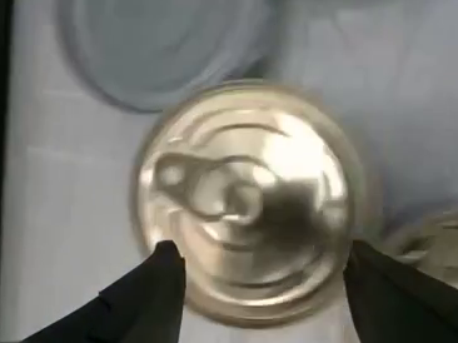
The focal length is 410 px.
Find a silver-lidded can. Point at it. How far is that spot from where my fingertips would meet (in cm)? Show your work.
Where the fingertips would meet: at (264, 265), depth: about 11.0 cm
Silver-lidded can: at (160, 28), depth: about 15.5 cm
Forward = object depth - fingertip depth = 15.5 - 11.0 = 4.5 cm
Right of the fingertips: about -3.5 cm
Down from the fingertips: about -8.3 cm
Total distance = sqrt(forward^2 + right^2 + down^2) = sqrt(4.5^2 + (-3.5)^2 + (-8.3)^2) = 10.1 cm
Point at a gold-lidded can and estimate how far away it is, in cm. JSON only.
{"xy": [248, 203], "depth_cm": 12.8}
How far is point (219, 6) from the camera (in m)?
0.15
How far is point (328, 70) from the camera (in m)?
0.16
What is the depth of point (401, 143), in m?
0.16
